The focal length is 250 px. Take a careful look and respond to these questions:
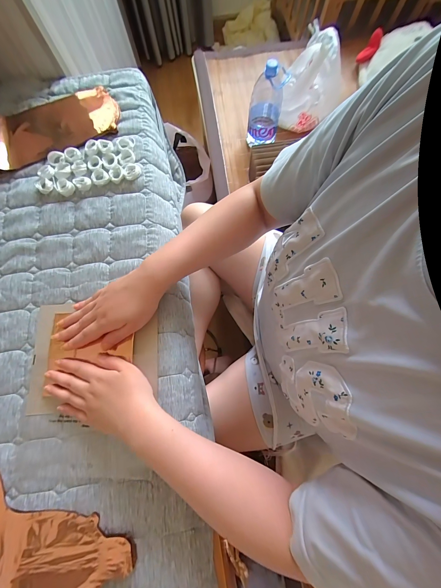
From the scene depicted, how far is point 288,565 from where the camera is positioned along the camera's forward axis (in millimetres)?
271

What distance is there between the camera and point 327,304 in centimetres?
27.9

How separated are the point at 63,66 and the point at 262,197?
21.05 inches

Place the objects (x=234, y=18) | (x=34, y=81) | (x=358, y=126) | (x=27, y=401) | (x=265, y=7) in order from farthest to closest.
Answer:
(x=234, y=18)
(x=265, y=7)
(x=34, y=81)
(x=27, y=401)
(x=358, y=126)

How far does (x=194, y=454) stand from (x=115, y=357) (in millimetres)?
171

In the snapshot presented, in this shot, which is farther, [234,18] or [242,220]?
[234,18]

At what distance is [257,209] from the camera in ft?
1.341

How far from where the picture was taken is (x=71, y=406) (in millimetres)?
356

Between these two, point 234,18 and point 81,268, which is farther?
point 234,18

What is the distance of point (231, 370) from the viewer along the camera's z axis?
0.636 m

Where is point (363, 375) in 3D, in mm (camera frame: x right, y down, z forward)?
(133, 76, 233)

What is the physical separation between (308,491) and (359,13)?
5.443 feet

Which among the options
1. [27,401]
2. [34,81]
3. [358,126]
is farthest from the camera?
[34,81]

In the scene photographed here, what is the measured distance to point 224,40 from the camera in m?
1.865

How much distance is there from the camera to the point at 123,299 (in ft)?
1.176

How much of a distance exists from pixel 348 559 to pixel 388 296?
0.239m

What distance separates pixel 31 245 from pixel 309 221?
1.492 feet

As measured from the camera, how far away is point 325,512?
0.260 m

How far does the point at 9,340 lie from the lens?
39.6 centimetres

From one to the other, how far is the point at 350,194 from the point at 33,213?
0.507 meters

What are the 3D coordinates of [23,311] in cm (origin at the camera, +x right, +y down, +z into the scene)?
(-32.2, 2.9, 40.7)

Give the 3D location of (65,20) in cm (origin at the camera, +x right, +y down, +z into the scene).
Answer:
(-34.6, -61.1, 55.6)

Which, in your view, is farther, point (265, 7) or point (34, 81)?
point (265, 7)
